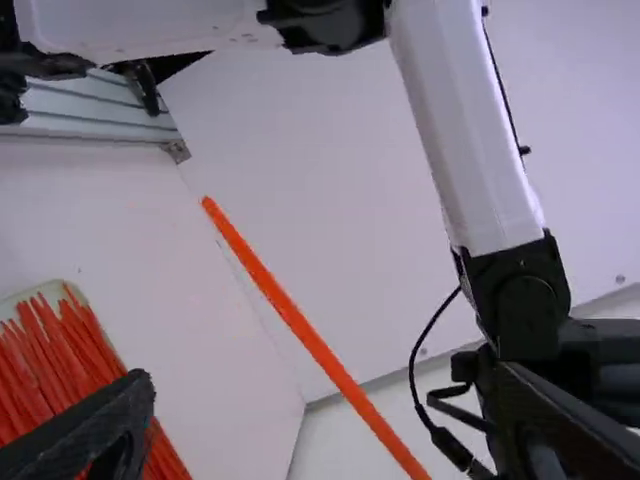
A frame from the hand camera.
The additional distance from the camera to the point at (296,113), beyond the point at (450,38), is 21 in.
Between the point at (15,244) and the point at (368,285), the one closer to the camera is the point at (15,244).
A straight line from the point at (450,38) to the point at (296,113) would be 22 in long.
